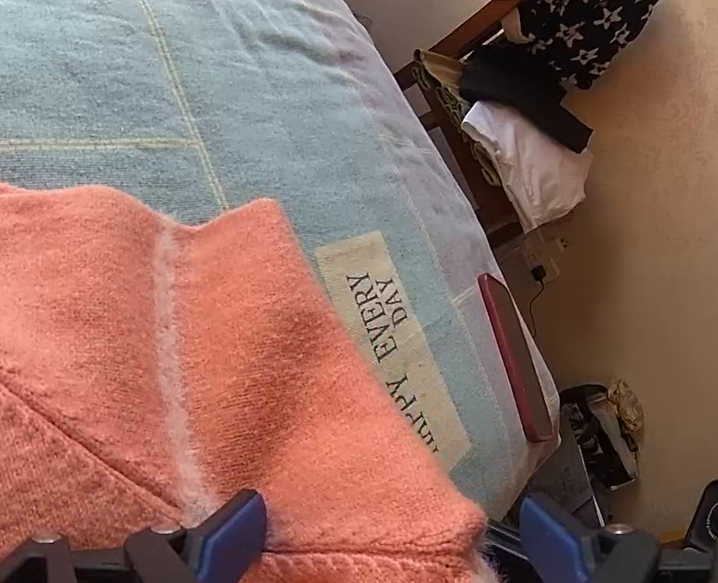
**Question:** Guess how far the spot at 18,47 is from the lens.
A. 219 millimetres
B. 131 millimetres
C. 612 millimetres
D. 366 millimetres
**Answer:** A

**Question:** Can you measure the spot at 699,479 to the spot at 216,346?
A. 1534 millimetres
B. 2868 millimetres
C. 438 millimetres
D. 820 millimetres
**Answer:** A

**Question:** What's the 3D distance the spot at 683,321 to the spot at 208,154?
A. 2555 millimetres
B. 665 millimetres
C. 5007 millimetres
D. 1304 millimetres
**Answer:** D

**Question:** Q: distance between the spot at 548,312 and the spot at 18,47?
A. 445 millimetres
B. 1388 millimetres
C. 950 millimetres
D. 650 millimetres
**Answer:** B

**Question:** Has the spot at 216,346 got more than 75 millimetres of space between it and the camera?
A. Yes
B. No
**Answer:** A

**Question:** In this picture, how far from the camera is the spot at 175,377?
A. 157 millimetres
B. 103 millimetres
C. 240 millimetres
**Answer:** A

